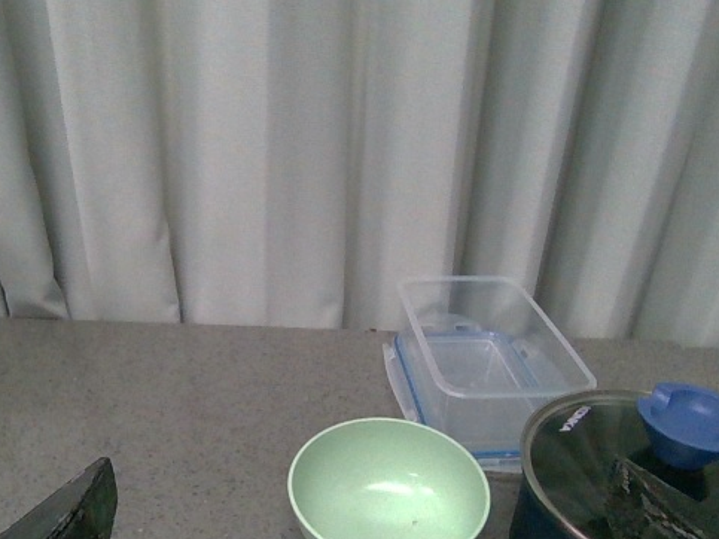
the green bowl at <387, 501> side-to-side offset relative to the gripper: 5.7 cm to the right.
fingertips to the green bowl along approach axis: 24.7 cm.
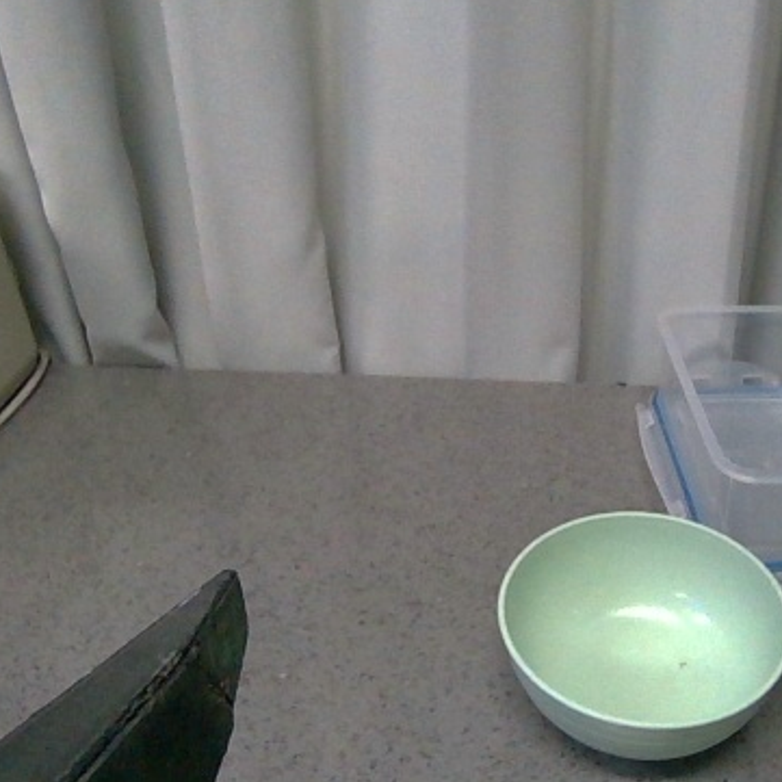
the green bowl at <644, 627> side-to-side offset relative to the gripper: 5.8 cm to the right.
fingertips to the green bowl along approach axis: 24.9 cm.
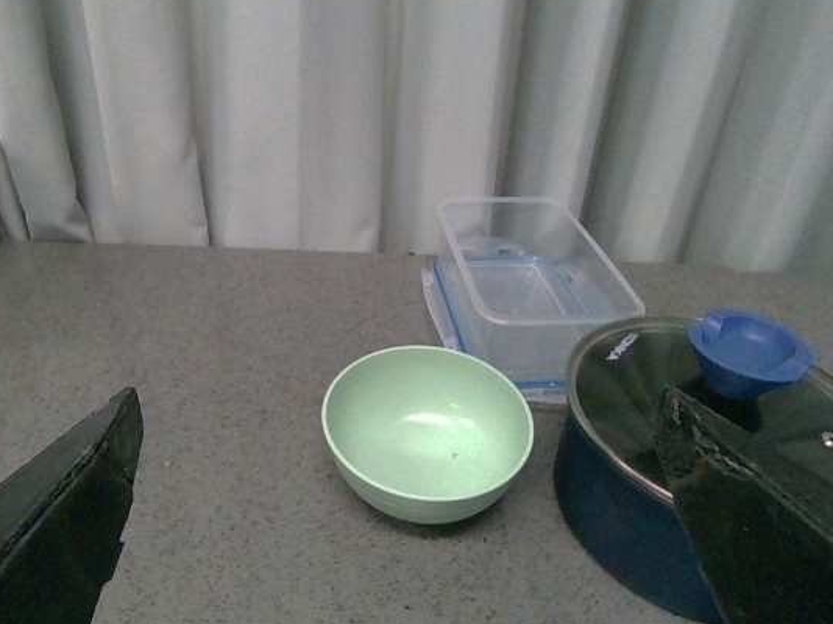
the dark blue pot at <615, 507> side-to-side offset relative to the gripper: 14.4 cm to the right.
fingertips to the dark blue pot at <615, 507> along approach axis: 14.8 cm.
